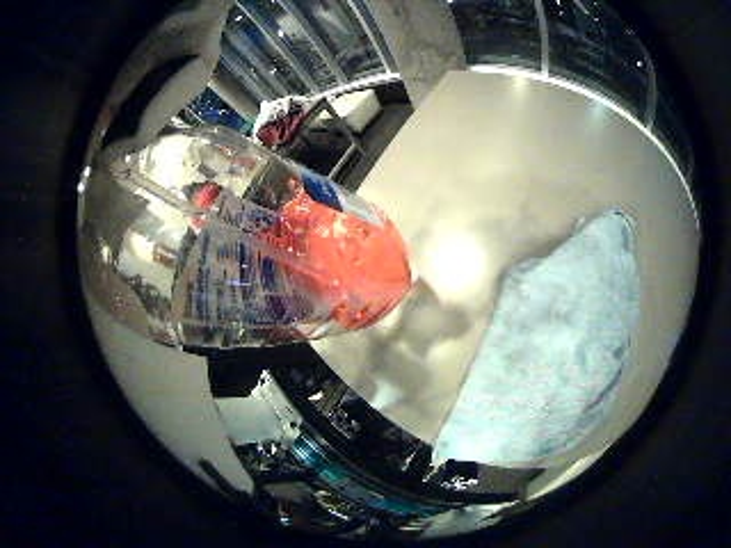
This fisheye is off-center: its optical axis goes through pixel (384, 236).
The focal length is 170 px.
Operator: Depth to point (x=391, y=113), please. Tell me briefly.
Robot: 1.75 meters or so.
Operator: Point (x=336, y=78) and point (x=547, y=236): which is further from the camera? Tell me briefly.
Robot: The farther one is point (x=336, y=78).
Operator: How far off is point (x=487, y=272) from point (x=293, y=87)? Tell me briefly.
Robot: 4.91 meters
